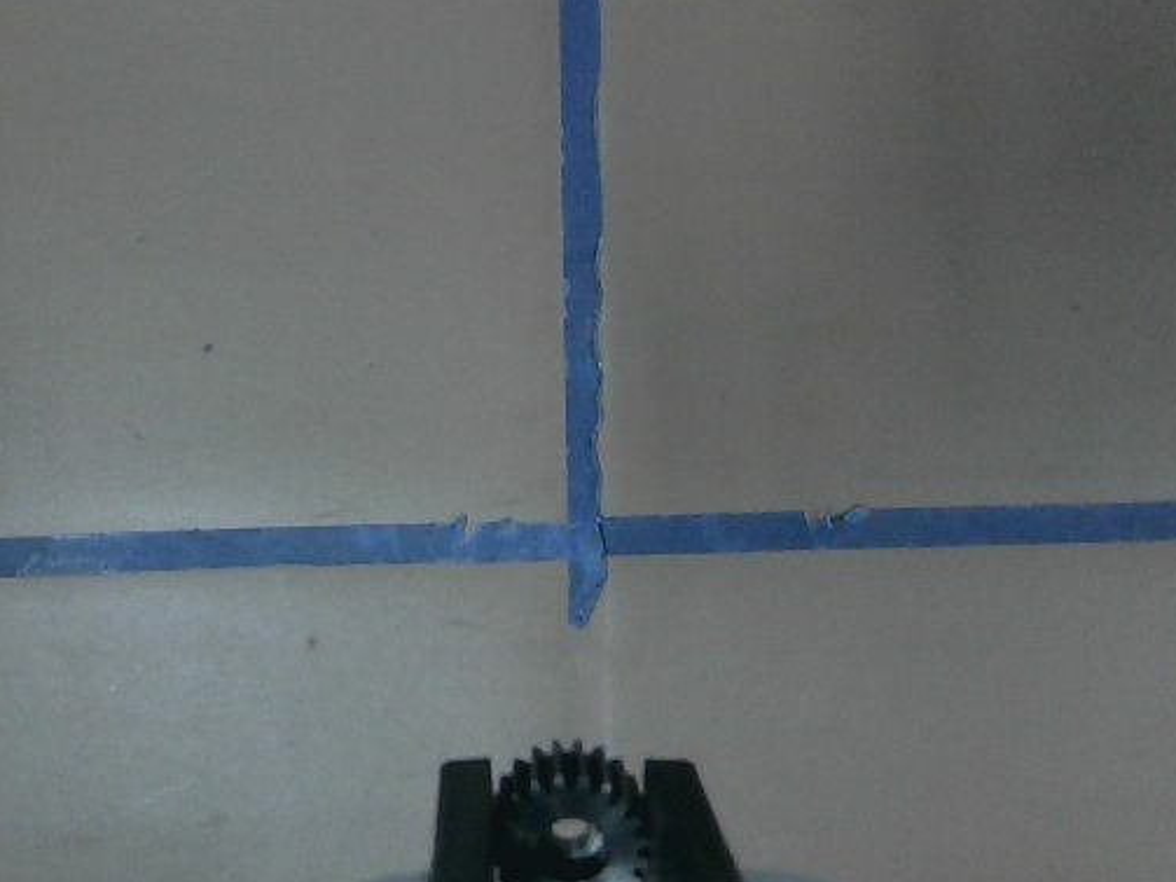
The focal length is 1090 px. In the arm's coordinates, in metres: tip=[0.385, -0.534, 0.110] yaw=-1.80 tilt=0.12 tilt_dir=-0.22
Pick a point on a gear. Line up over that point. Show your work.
Gear: at (571, 848)
Going straight down, the gripper lands at: (566, 829)
Gap right in the picture ≈ 0.001 m
Gap up in the picture ≈ 0.002 m
Picture right, in the arm's axes = (cos(yaw), sin(yaw)) = (cos(-1.80), sin(-1.80)) = (-0.227, -0.974)
Picture up, in the arm's axes = (-sin(yaw), cos(yaw)) = (0.974, -0.227)
Move = gap right × picture right + gap up × picture up = 0.001 × (-0.227, -0.974) + 0.002 × (0.974, -0.227) = (0.002, -0.001) m
New position = tip + move = (0.385, -0.534) + (0.002, -0.001) = (0.387, -0.535) m
Distance to move = √(0.002² + (-0.001)²) = 0.002 m
Lined up already (within 0.02 m)? 0.002 < 0.02, so yes
